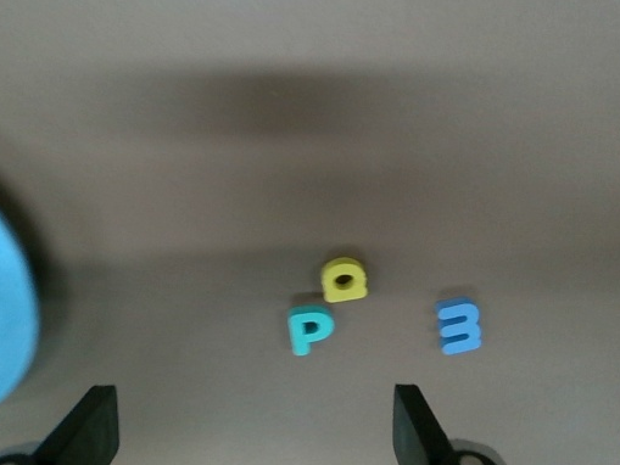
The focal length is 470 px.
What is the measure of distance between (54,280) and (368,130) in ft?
0.63

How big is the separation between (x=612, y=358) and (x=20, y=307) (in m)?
0.36

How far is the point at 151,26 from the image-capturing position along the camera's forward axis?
207mm

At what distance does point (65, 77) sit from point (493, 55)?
0.666ft

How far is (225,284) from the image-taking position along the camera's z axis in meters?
0.27

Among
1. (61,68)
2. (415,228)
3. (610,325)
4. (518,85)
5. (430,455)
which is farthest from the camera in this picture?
(610,325)

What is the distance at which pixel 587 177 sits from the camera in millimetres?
258

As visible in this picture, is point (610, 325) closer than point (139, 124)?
No

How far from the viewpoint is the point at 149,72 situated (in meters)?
0.21

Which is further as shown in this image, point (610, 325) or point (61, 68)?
point (610, 325)

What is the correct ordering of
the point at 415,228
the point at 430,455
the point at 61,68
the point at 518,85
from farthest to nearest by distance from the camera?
the point at 415,228 > the point at 518,85 > the point at 61,68 > the point at 430,455

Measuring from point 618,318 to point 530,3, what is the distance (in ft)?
0.67

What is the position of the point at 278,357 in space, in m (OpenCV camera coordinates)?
(-0.020, 0.078, 0.296)

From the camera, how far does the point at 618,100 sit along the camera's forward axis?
24.0 cm

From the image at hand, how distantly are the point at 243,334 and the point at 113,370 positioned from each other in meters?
0.09

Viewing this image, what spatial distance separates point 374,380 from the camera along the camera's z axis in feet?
1.02

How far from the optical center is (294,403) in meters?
0.31

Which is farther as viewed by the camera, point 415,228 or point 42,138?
point 415,228

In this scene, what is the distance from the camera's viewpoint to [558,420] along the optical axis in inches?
13.41

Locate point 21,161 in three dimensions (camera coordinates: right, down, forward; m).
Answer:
(-0.145, -0.036, 0.228)

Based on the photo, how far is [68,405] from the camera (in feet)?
0.99

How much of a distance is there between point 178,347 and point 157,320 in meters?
0.02

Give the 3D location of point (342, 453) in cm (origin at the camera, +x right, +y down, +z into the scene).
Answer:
(2.3, 15.6, 33.8)
